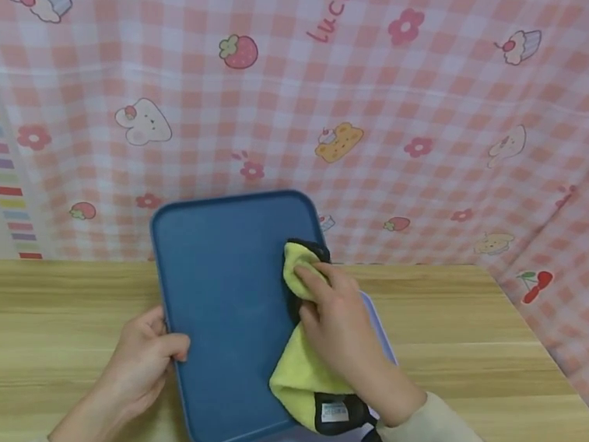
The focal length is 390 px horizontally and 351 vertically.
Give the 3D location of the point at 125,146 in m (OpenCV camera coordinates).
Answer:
(-0.218, -0.107, 0.478)

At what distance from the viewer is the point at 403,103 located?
51.0 cm

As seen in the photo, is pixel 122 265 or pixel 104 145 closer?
pixel 104 145

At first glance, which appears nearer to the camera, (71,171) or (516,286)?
(71,171)

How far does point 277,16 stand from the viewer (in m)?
0.40

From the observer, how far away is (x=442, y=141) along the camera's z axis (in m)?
0.55

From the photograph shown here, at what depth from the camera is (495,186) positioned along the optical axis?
663 millimetres

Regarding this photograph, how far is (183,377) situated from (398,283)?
0.46 metres

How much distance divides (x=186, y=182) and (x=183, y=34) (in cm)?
21.9

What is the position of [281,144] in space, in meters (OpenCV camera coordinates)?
(-0.018, -0.113, 0.516)

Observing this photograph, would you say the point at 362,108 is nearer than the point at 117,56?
No

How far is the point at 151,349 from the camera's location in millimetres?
379

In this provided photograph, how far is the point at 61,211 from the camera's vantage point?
541 millimetres

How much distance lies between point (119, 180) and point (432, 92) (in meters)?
0.43

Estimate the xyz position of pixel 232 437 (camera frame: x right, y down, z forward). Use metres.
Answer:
(-0.067, 0.257, 0.420)

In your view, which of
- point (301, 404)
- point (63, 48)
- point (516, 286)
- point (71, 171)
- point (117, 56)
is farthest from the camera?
point (516, 286)

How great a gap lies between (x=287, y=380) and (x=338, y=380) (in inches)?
2.28

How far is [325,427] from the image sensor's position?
0.44 meters

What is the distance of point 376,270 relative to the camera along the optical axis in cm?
77.1

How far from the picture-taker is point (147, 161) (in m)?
0.49

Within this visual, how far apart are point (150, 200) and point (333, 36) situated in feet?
1.11

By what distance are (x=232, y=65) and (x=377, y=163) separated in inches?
10.52

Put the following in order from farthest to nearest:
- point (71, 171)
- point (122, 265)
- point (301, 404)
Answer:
point (122, 265) → point (71, 171) → point (301, 404)
